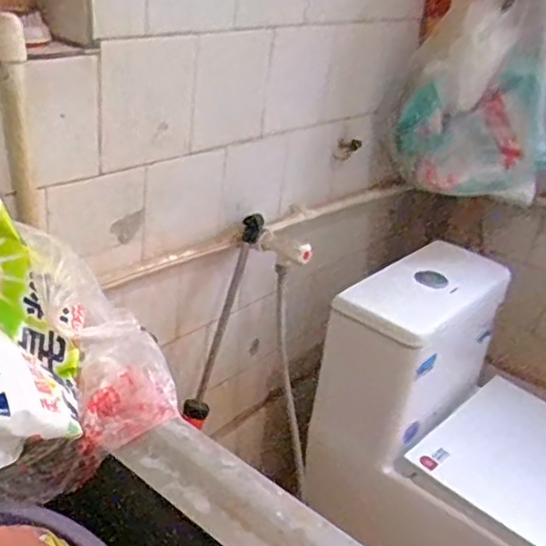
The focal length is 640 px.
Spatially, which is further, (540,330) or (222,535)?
(540,330)

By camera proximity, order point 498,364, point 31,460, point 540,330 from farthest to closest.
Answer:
point 498,364, point 540,330, point 31,460

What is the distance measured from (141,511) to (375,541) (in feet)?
2.407

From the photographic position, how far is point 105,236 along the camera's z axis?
31.19 inches

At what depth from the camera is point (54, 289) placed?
0.575m

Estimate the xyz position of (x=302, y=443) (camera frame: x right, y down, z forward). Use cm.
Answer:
(5.1, 29.4, 108.4)

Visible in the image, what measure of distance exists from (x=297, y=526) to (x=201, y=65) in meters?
0.567

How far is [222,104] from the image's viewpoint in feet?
2.853

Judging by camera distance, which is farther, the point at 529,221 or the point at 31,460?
the point at 529,221

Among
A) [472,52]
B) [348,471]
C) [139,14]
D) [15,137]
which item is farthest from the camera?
[348,471]

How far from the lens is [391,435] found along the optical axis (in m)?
1.038

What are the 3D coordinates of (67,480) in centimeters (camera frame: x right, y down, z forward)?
(-18.0, 18.1, 53.4)

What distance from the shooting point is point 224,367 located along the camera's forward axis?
1.186m

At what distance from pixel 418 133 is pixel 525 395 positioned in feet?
1.805

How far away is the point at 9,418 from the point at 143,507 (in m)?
0.131

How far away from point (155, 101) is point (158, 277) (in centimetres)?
22.9

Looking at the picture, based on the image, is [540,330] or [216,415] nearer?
[216,415]

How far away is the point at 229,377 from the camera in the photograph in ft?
3.907

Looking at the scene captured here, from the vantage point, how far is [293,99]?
0.960 m

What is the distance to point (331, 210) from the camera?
116.9 cm

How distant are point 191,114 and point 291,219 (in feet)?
0.857

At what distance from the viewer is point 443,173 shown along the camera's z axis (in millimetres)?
1092

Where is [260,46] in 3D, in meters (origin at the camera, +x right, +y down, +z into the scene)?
(-0.018, -0.287, 0.867)
